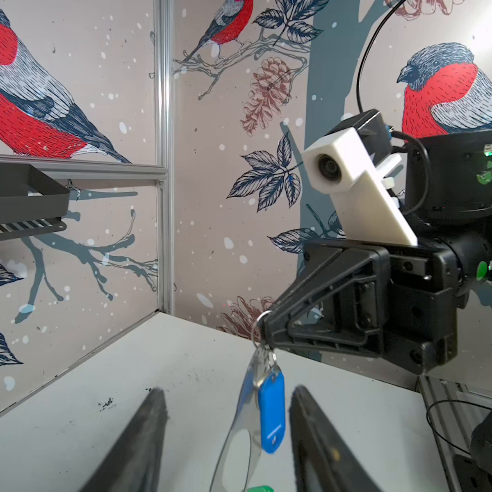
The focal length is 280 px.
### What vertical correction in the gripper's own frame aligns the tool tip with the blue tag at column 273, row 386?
5.5 centimetres down

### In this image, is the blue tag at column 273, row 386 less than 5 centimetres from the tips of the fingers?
no

